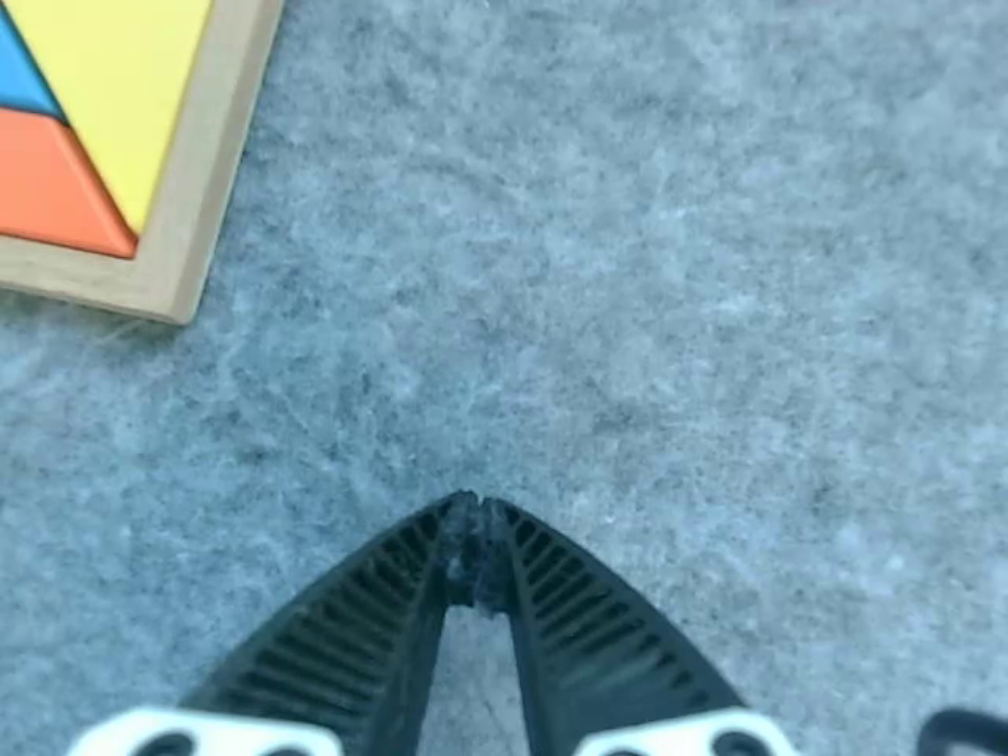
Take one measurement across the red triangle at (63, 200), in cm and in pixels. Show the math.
Actual size: about 2.1 cm
Edge pixels: (56, 243), (75, 139)
Size in pixels = sqrt((75 - 56)^2 + (243 - 139)^2) = 106 px
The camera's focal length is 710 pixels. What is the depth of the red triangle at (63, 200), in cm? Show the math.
Distance from the camera = focal length * actual size / size in pixels = 710 * 2.1 / 106 = 14.1 cm
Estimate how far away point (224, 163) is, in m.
0.144
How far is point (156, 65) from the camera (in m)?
0.143
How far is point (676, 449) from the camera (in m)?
0.135
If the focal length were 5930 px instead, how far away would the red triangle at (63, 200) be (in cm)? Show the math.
Distance from the camera = focal length * actual size / size in pixels = 5930 * 2.1 / 106 = 117.5 cm
